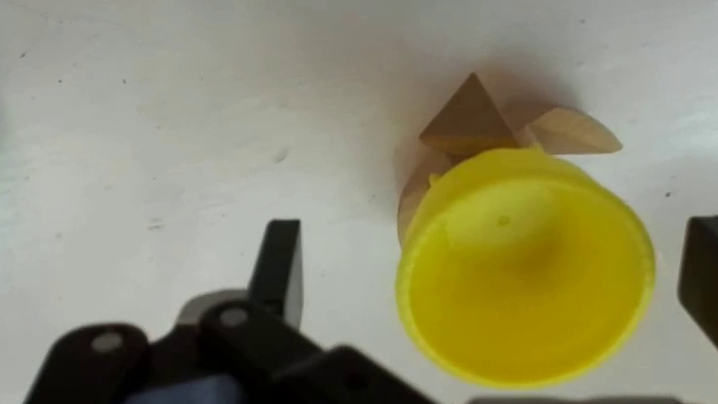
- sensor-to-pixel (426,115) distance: 9.0 in
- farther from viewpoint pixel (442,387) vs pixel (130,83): pixel (442,387)
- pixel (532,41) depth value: 8.6 in
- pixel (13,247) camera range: 10.0 in
